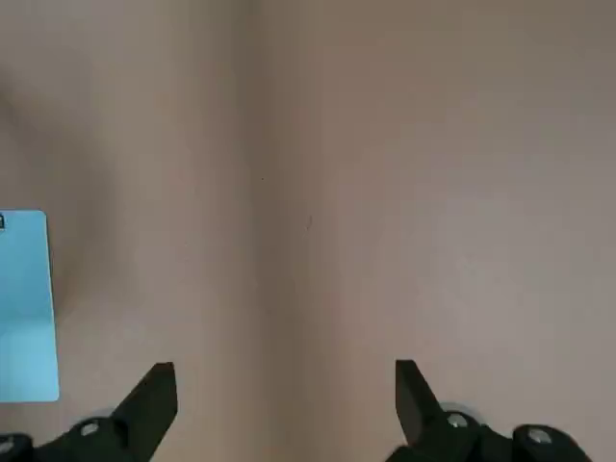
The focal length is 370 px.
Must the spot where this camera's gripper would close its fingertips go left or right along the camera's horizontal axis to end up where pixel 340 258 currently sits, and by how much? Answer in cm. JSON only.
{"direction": "right", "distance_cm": 5.7}

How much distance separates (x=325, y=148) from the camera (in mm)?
564

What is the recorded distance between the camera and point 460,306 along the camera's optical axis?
0.588m

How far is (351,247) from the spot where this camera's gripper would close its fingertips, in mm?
430

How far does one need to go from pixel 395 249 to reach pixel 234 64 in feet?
1.215

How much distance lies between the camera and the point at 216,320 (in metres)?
0.584

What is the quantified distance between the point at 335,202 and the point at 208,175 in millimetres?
197

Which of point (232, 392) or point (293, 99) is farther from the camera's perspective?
point (232, 392)

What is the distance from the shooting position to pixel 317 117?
560 millimetres

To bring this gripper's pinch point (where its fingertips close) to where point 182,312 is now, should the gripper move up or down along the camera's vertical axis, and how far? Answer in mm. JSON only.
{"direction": "down", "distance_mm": 70}

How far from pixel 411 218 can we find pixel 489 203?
0.404ft

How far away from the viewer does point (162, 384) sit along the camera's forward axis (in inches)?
5.03

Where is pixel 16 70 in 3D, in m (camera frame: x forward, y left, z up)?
(0.547, 0.431, 0.239)

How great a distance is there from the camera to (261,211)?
0.571 metres

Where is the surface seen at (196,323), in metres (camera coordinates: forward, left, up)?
(0.584, 0.176, -0.143)

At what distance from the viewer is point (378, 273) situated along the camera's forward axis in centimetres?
58.2

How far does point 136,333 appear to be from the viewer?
583 millimetres

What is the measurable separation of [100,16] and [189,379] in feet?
1.853

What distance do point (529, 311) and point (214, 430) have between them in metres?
0.542

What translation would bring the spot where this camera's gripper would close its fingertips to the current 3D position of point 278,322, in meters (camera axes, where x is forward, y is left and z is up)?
(0.430, 0.040, -0.087)

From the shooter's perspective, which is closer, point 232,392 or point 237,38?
point 237,38

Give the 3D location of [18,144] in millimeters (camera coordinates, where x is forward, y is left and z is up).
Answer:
(556, 437, 132)

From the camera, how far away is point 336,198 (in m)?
0.571

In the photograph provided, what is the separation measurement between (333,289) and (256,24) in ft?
1.357

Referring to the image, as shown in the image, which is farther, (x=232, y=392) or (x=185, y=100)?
(x=232, y=392)
